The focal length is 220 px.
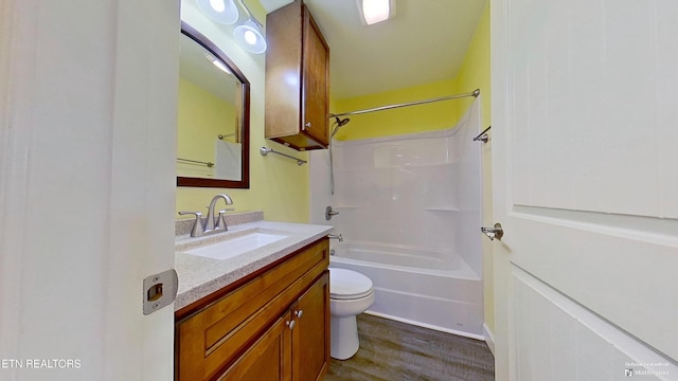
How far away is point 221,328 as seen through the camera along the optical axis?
1.77 feet

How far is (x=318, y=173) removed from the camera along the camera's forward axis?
2312mm

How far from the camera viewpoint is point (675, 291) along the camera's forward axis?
308 mm

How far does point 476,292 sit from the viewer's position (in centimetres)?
160

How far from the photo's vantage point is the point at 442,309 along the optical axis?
165 centimetres

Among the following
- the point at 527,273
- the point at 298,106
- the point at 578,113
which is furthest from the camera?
the point at 298,106

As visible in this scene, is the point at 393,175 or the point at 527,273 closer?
the point at 527,273

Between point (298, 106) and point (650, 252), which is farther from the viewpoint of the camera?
point (298, 106)

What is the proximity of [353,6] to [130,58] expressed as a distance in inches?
66.1

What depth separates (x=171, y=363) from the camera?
0.34 meters

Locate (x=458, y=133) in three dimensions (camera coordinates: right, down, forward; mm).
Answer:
(1238, -589, 2258)

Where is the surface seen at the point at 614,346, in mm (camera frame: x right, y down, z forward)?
(488, 277, 385)

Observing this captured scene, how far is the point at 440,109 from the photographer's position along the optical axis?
2484 mm

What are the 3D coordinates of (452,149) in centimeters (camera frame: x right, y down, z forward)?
(125, -45, 238)

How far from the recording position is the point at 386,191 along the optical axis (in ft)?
8.92

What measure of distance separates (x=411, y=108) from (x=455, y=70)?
1.83 feet

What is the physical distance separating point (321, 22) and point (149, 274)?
1933 millimetres

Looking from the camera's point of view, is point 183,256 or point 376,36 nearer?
point 183,256

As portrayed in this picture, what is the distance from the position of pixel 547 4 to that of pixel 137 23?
2.87 feet

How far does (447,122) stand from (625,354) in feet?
8.06

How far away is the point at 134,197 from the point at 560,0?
0.93 metres

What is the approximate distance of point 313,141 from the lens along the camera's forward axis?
5.31 ft

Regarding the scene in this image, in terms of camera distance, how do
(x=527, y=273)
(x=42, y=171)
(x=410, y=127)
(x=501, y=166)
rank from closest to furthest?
(x=42, y=171), (x=527, y=273), (x=501, y=166), (x=410, y=127)
